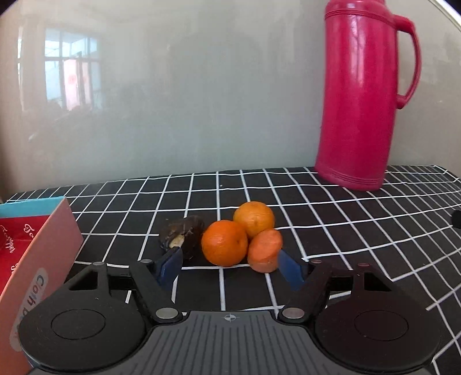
The orange seen at <224, 241>: how wide? Give it in cm.
3.8 cm
